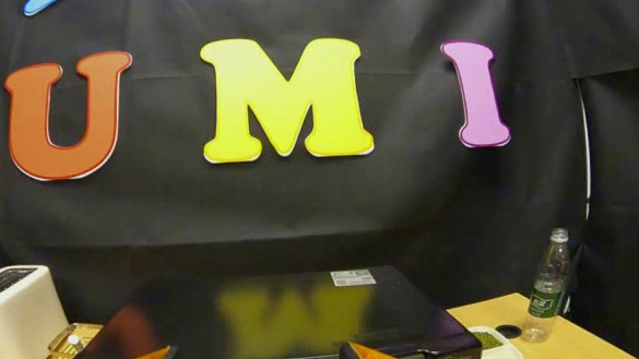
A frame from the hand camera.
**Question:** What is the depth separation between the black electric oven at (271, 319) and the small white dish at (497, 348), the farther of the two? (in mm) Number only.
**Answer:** 138

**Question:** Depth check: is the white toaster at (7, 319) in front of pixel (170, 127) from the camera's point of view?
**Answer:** yes

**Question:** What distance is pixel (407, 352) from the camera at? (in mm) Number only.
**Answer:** 219

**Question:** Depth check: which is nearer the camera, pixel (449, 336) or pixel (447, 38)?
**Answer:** pixel (449, 336)

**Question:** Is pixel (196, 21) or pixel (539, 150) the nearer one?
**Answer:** pixel (196, 21)

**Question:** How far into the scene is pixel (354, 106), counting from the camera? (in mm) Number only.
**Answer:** 686

